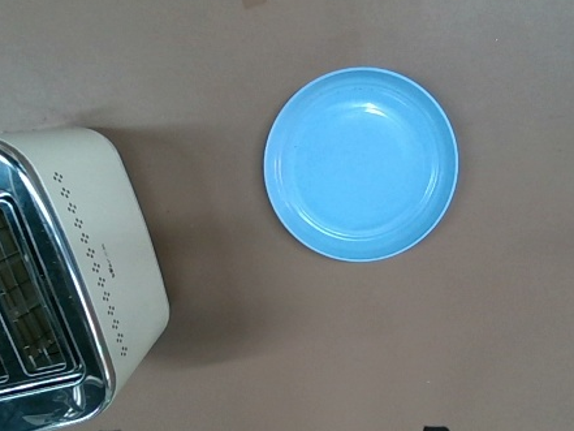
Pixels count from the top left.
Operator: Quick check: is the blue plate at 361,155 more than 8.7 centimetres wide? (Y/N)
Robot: Y.
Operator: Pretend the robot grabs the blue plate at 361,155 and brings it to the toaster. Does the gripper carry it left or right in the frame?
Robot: Left.
